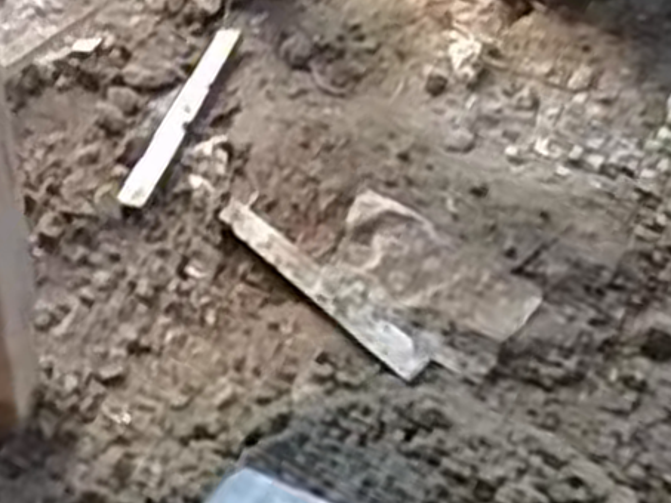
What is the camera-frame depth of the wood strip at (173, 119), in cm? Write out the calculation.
Edges: (235, 28), (124, 209)
Real size across the line of sight ~ 16.7 cm
Apparent size = sqrt((235 - 124)**2 + (209 - 28)**2) = 212 px
Focal length ~ 1140 px
Distance from the camera = focal length * real size / apparent size = 1140 * 16.7 / 212 = 89.8 cm
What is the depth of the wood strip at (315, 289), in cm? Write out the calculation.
Edges: (218, 213), (427, 368)
Real size across the line of sight ~ 17.4 cm
Apparent size = sqrt((427 - 218)**2 + (368 - 213)**2) = 260 px
Distance from the camera = focal length * real size / apparent size = 1140 * 17.4 / 260 = 76.3 cm
